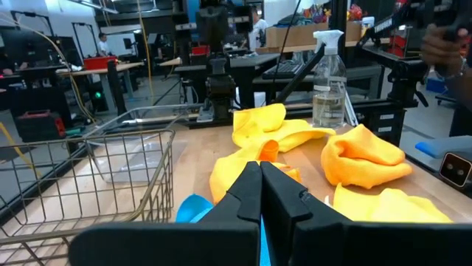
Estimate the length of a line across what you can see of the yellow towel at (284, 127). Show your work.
Real size: about 25.0 cm
Edges: (233, 122), (335, 133)
Apparent size = sqrt((335 - 233)^2 + (133 - 122)^2) = 103 px
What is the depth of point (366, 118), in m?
0.809
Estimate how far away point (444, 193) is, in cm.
37.9
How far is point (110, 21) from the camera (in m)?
5.035
